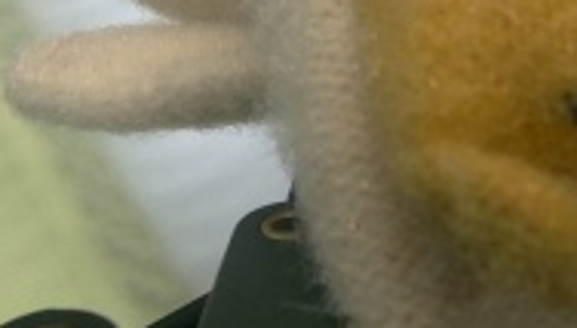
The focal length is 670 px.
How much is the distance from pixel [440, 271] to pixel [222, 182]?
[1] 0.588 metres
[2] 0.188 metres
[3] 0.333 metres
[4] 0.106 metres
[2] 0.188 metres

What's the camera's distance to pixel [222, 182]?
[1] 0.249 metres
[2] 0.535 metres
[1] 0.249 metres

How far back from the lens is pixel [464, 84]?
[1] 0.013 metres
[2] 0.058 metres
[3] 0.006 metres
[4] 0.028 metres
[2] 0.058 metres

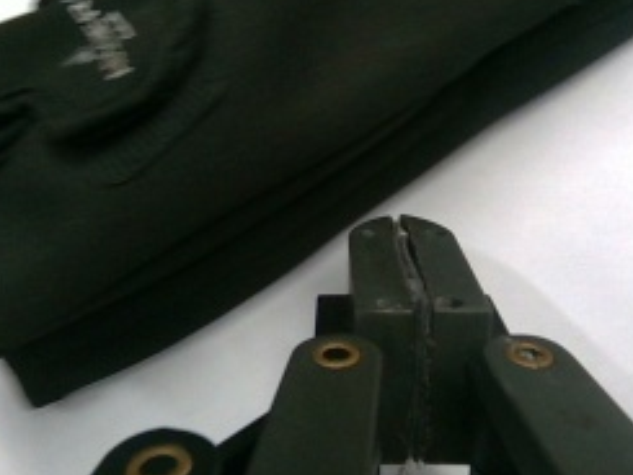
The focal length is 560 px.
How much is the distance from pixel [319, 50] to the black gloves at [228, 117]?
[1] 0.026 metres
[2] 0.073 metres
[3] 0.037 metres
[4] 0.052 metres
[1] 0.026 metres

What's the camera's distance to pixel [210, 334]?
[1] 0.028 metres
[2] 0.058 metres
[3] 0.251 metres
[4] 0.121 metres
[4] 0.121 metres

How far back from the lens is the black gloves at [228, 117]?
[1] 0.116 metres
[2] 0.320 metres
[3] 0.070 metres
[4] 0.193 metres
[1] 0.116 metres

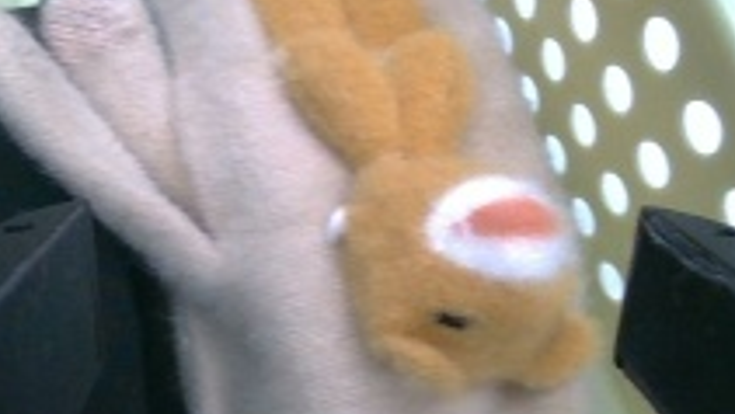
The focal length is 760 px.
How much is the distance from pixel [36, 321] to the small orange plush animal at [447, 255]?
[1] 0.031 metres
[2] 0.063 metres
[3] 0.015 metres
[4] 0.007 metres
[2] 0.063 metres

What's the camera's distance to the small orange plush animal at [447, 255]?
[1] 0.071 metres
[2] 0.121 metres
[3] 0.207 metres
[2] 0.121 metres

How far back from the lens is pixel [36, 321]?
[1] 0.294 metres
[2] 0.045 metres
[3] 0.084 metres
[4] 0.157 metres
[3] 0.084 metres

